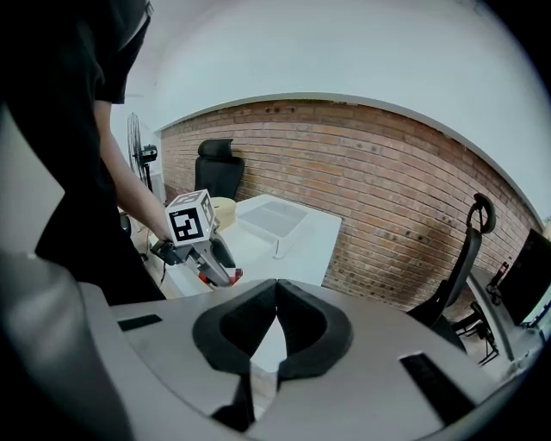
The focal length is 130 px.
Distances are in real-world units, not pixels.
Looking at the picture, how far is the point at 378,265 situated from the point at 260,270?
931 mm

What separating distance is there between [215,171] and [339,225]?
39.98 inches

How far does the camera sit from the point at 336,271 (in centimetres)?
97.8

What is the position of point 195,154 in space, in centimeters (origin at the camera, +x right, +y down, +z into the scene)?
(-98.4, -75.9, 134.3)

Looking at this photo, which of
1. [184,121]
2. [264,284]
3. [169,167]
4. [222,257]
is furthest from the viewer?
[169,167]

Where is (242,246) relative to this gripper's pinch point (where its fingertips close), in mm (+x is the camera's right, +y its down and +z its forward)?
(-109, 48, 324)

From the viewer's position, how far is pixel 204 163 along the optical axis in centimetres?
102.4

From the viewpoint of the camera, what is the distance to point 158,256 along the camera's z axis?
211 millimetres

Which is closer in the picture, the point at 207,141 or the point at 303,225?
the point at 303,225

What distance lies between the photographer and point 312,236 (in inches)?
22.57

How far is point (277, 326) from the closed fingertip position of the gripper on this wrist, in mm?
223

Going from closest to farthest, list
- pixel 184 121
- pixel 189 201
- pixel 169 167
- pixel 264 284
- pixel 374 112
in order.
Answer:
pixel 264 284
pixel 189 201
pixel 374 112
pixel 184 121
pixel 169 167

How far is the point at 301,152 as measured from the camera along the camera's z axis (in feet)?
2.648

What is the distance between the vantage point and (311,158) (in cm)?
79.1

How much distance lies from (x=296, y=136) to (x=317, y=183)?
1.142 ft

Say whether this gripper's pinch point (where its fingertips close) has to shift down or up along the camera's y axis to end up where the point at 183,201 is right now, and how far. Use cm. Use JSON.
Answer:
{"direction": "up", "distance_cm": 8.0}

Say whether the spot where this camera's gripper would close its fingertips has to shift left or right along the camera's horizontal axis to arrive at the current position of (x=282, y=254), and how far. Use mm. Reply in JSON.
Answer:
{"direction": "right", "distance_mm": 29}

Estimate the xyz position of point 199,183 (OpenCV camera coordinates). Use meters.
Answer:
(-0.703, -0.305, 1.073)

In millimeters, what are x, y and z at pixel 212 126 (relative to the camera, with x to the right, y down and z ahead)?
(-646, -920, 1082)

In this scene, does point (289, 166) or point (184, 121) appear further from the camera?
point (184, 121)

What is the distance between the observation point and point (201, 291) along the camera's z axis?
0.267 meters

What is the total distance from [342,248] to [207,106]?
1640 mm

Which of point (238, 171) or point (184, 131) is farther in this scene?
point (184, 131)

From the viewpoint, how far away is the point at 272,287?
100 mm

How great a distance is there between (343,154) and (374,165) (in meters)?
0.191

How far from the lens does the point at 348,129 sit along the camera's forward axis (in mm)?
625

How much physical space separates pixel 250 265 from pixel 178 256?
21.7cm
